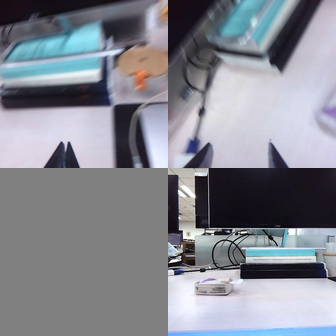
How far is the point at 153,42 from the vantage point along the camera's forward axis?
349 millimetres

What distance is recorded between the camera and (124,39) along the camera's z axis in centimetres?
54.0

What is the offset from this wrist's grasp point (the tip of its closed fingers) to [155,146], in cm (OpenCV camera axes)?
(12.7, 6.5, 16.6)

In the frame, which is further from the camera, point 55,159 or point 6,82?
point 6,82

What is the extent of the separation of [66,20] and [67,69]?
0.183m

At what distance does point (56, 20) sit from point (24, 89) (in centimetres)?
22.1

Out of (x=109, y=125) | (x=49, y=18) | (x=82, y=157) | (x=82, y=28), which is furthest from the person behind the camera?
(x=82, y=28)

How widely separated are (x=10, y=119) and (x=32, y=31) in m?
0.280

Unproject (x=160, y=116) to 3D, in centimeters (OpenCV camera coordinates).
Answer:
(14.2, 6.0, 29.8)

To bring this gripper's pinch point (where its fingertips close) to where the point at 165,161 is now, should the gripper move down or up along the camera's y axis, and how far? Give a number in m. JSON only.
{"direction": "down", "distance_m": 0.080}

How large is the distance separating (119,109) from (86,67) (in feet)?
0.382

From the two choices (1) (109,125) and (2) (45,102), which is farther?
(2) (45,102)

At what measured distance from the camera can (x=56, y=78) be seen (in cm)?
37.3

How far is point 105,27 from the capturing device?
0.518 metres

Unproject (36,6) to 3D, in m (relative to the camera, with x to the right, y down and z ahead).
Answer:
(-0.102, -0.165, 0.339)

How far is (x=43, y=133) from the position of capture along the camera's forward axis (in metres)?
0.349

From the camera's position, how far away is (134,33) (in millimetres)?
523

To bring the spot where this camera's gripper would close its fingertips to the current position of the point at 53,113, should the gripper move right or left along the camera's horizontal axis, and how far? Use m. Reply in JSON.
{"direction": "left", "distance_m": 0.065}

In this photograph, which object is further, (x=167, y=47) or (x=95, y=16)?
(x=95, y=16)

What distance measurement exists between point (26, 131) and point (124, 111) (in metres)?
0.225

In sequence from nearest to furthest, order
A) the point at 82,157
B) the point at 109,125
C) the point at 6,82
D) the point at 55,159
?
the point at 55,159 < the point at 82,157 < the point at 109,125 < the point at 6,82

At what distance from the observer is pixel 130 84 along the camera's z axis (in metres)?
0.345

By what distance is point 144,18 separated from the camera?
0.487 meters

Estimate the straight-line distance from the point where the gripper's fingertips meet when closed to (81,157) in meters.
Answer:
0.221

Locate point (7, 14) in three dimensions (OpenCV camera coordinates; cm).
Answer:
(-16.9, -15.4, 35.0)

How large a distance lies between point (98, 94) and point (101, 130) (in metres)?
0.076

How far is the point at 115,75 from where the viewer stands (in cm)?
43.6
